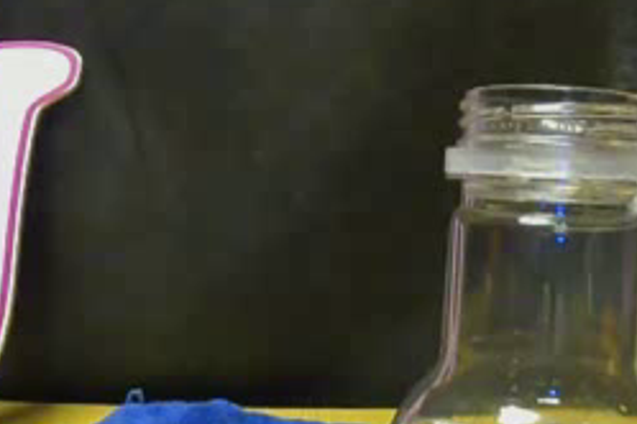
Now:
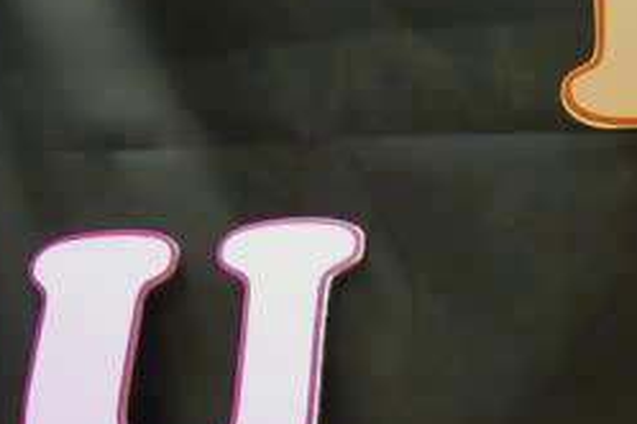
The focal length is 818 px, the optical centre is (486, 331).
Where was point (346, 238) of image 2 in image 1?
[60, 64]
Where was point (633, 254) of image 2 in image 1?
[396, 87]
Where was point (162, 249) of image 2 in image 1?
out of view
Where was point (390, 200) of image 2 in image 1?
[114, 19]
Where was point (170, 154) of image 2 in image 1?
out of view
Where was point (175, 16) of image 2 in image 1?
out of view
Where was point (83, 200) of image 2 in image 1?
out of view
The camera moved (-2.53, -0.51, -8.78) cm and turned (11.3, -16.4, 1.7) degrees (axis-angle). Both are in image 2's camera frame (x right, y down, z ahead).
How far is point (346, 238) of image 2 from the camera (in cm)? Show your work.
Same point in image 1: (60, 64)
Lens distortion: too large to triangulate
Estimated depth: about 61.4 cm
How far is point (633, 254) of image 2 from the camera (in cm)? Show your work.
Same point in image 1: (396, 87)
Lens distortion: too large to triangulate
Estimated depth: about 59.4 cm
